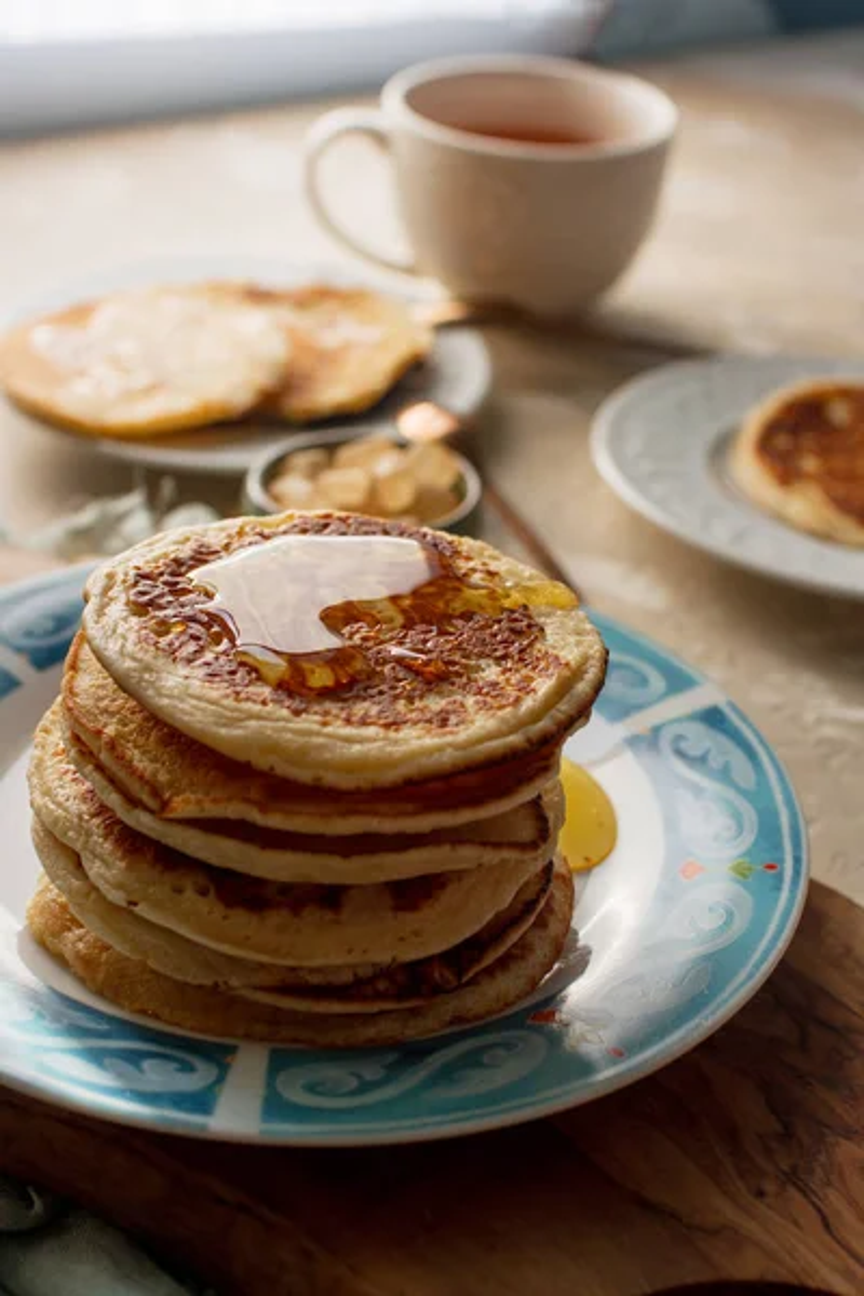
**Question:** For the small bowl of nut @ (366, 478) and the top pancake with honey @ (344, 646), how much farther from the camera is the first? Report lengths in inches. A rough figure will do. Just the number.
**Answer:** 8

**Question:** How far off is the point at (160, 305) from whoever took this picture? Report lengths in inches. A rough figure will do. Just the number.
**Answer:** 32

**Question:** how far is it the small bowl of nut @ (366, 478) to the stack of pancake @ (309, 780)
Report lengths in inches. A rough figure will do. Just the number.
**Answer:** 10

